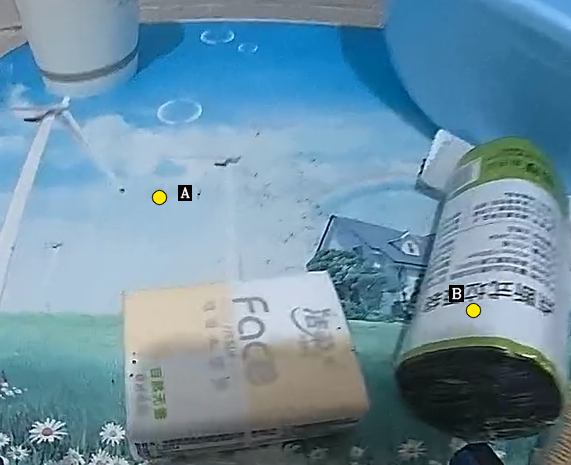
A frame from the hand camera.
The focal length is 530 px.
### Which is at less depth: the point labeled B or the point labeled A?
The point labeled B.

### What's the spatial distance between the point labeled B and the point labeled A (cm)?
12.7 cm.

